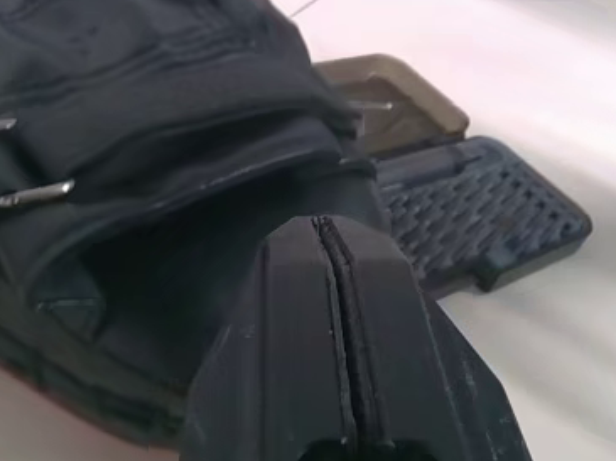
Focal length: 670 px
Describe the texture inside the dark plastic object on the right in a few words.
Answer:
rows of raised bumps
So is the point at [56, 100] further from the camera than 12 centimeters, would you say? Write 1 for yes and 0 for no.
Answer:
1
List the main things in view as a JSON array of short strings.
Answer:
["black gripper", "dark fabric bag-like item", "dark plastic case or tray", "brownish-grey tray", "pale surface"]
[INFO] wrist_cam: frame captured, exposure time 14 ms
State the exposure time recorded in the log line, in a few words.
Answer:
14 ms
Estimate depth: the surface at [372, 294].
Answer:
Approximately 7.2 centimeters
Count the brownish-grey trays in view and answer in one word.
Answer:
One
